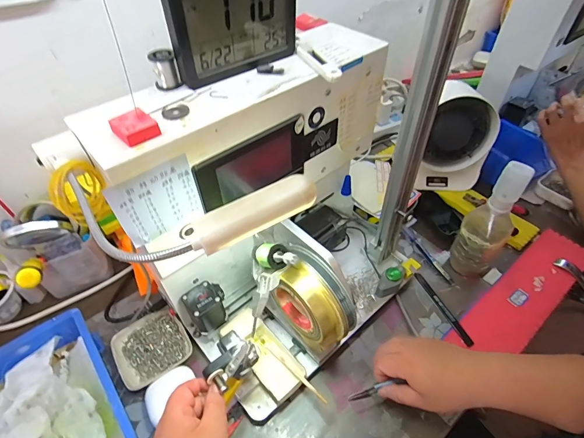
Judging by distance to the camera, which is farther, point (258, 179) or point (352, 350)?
point (352, 350)

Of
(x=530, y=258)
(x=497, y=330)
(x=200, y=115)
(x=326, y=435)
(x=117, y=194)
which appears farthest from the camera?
(x=530, y=258)

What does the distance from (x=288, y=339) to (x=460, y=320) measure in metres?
0.256

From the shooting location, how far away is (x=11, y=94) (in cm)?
46.6

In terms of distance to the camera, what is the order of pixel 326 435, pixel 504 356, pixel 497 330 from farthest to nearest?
1. pixel 497 330
2. pixel 326 435
3. pixel 504 356

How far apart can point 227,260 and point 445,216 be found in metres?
0.413

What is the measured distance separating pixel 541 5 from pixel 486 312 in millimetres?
530

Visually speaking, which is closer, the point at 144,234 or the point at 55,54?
the point at 144,234

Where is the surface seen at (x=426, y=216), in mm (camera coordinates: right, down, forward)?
(262, -5, 675)

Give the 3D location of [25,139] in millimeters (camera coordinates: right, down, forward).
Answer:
(-383, -114, 500)

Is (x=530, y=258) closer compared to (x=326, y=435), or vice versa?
(x=326, y=435)

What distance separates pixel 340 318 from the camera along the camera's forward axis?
0.367 metres

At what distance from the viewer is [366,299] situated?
0.545 m

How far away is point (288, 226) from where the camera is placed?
40.2 centimetres

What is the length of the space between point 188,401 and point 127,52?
18.69 inches

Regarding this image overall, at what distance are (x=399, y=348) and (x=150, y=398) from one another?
327mm

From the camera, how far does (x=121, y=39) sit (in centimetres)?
49.8

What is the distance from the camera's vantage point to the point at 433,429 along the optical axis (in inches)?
17.50

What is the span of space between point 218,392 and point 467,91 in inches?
25.07

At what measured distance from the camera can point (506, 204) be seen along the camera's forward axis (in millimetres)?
482

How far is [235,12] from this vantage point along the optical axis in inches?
12.90

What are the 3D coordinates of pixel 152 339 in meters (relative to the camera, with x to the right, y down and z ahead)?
(-0.205, 0.178, 0.514)

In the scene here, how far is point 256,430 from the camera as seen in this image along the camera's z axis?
44.8 centimetres
